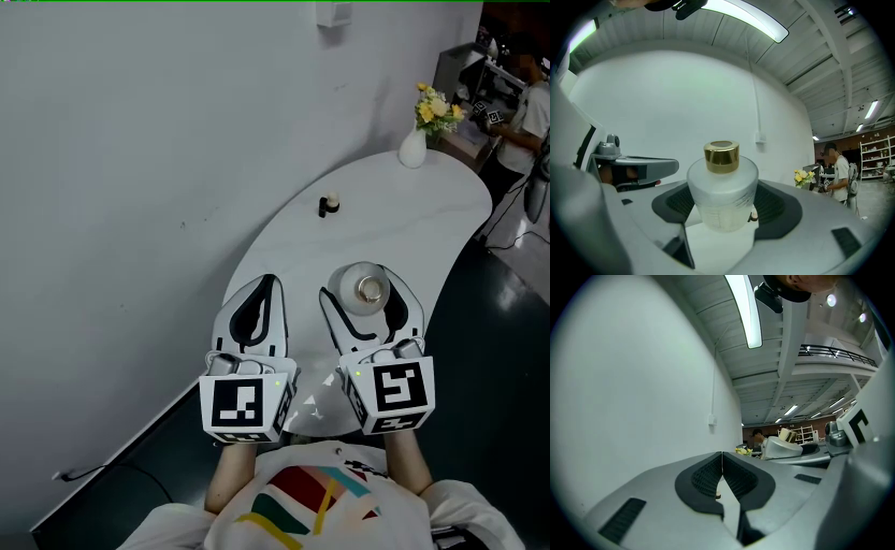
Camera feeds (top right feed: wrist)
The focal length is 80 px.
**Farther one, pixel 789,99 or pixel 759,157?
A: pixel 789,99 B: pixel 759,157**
A

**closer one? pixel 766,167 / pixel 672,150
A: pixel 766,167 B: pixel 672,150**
B

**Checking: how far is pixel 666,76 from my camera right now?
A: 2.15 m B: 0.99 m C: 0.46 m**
C

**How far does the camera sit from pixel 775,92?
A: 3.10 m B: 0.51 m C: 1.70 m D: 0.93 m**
D

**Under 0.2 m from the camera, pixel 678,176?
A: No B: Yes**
A

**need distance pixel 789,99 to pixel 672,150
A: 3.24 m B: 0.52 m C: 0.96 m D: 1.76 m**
D

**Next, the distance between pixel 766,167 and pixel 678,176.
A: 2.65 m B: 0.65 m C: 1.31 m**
B

